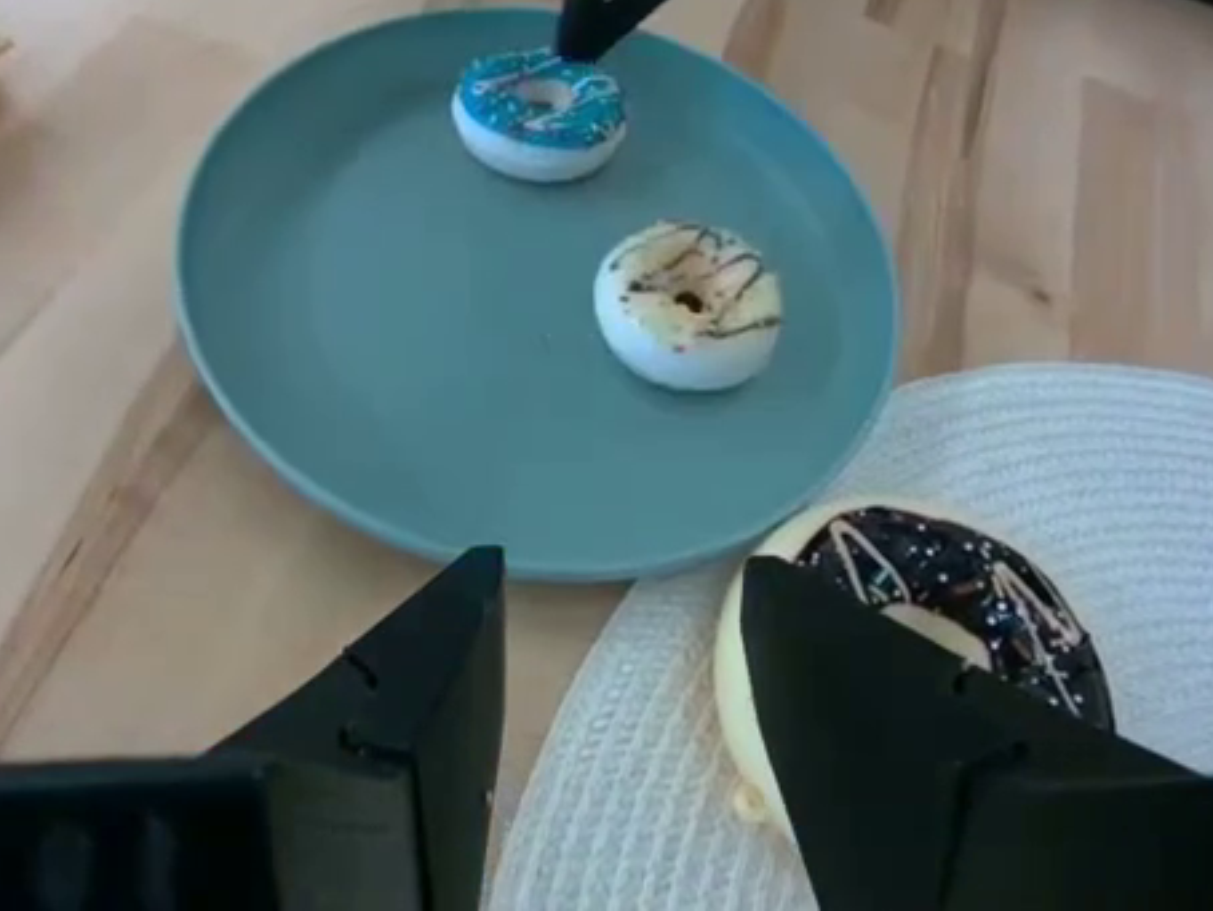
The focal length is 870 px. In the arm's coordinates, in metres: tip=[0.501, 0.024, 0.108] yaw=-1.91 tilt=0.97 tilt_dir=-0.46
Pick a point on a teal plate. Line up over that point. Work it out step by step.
Teal plate: at (410, 372)
Where the gripper would land: (531, 783)
Gap right in the picture ≈ -0.037 m
Gap up in the picture ≈ 0.101 m
Picture right, in the arm's axes = (cos(yaw), sin(yaw)) = (cos(-1.91), sin(-1.91)) = (-0.333, -0.943)
Picture up, in the arm's axes = (-sin(yaw), cos(yaw)) = (0.943, -0.333)
Move = gap right * picture right + gap up * picture up = -0.037 * (-0.333, -0.943) + 0.101 * (0.943, -0.333) = (0.108, 0.001) m
New position = tip + move = (0.501, 0.024) + (0.108, 0.001) = (0.609, 0.025) m
Length of the move = sqrt(0.108^2 + 0.001^2) = 0.108 m
Lined up already (within 0.02 m)? 0.108 >= 0.02, so no
